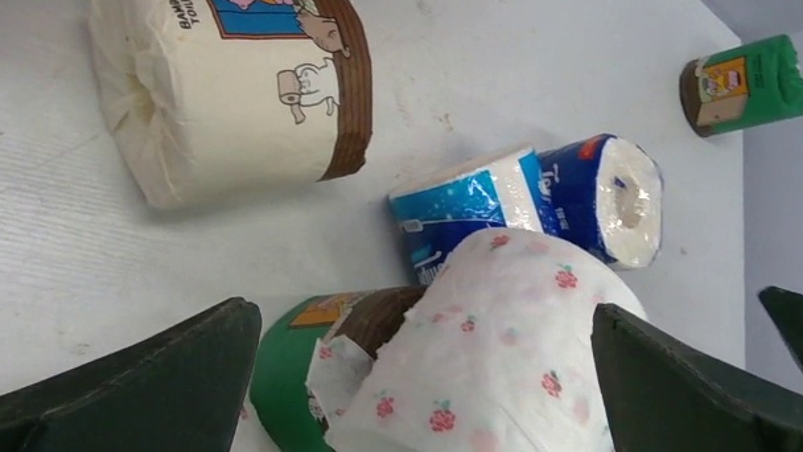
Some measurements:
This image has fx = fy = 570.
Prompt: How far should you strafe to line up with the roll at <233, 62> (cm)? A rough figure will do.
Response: I need to move sideways to line up with the roll at <233, 62>, and the move is 9 centimetres to the left.

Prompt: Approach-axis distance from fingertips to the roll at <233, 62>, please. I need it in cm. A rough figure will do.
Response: Looking down the gripper's axis, the fingertips are behind the roll at <233, 62> by 15 centimetres.

